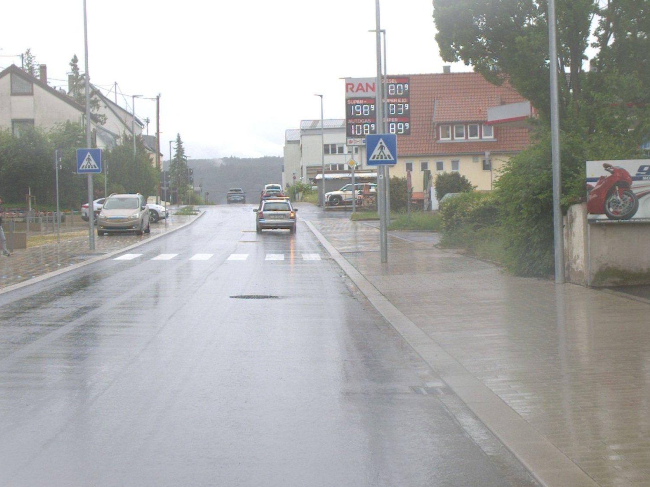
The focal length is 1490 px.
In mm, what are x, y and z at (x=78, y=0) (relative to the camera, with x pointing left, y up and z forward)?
(7495, 7337, 45081)

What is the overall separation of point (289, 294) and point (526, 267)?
859 centimetres

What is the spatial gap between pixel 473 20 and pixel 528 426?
2801 centimetres

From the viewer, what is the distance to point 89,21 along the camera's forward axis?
149 feet

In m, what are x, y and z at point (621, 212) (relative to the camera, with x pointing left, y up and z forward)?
(-4.75, 0.49, 23.88)

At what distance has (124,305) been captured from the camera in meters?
45.8

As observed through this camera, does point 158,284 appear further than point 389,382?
Yes

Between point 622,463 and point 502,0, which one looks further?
point 502,0

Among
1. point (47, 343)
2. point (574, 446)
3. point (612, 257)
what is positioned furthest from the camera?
point (47, 343)

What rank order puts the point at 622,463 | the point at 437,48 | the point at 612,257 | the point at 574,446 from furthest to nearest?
the point at 437,48 → the point at 612,257 → the point at 574,446 → the point at 622,463

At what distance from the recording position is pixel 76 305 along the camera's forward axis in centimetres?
4563

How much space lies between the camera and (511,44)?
125 feet

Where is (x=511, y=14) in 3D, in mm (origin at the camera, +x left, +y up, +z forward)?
(-4638, 5655, 37022)

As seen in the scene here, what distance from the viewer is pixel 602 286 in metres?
23.9

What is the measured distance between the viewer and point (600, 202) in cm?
2396

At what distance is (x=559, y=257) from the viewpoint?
2631 centimetres

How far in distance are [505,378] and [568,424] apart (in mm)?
2987

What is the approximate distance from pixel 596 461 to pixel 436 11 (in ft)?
90.8

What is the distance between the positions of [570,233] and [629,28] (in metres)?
14.4

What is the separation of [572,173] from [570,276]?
1.74 meters

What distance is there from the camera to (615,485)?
8173mm

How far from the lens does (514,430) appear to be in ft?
33.3

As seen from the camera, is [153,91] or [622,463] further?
[153,91]
